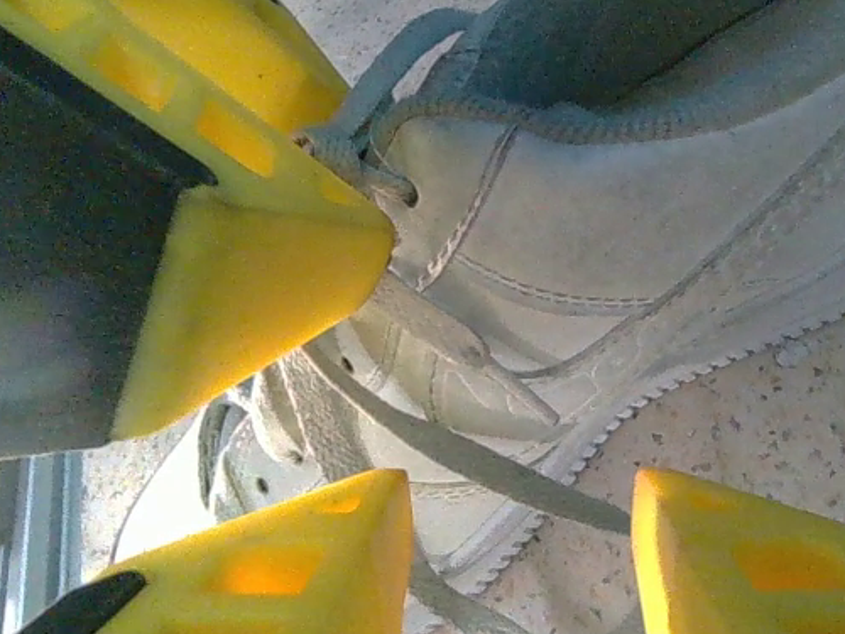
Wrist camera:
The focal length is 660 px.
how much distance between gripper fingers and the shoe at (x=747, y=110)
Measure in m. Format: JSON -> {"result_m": 0.064}
